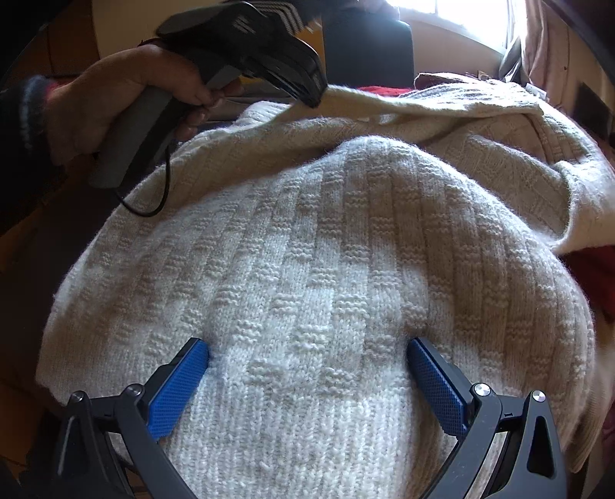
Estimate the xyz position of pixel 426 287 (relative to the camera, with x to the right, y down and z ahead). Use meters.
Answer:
(0.060, 0.010, 0.108)

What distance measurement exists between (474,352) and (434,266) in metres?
0.050

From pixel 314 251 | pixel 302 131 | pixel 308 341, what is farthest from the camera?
pixel 302 131

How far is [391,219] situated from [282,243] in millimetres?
62

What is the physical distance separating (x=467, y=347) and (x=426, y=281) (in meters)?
0.041

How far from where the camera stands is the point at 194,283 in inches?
4.90

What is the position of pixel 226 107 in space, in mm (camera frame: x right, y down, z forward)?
(-274, -546, 631)

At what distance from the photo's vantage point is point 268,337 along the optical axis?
0.104 meters

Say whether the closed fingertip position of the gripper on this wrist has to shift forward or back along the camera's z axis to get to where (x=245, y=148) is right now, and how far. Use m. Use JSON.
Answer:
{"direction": "forward", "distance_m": 0.042}

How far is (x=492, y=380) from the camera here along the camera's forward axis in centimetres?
8.1

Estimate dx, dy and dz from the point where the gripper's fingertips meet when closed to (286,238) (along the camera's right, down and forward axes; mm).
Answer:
(-13, -53, 2)

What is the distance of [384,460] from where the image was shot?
0.229 feet

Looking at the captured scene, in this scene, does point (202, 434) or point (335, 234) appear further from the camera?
point (335, 234)

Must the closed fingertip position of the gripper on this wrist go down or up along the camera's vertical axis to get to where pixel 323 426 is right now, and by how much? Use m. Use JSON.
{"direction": "down", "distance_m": 0.029}

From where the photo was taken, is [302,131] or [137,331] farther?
[302,131]

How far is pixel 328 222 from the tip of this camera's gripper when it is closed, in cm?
6.3

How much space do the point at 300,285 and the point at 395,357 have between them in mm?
58

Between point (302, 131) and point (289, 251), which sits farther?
point (302, 131)

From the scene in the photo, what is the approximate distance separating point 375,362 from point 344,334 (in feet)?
0.064

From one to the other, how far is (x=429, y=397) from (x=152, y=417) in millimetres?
105

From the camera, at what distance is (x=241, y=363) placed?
10.0cm

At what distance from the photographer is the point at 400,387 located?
91 millimetres

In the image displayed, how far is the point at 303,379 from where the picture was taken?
3.71 inches

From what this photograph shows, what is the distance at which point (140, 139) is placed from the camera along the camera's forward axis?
0.359ft

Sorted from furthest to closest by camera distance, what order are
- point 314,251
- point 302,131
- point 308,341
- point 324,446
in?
point 302,131
point 314,251
point 308,341
point 324,446

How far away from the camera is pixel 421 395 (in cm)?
8.7

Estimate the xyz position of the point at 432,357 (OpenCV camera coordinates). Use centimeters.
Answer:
(5.2, 3.8, 8.4)
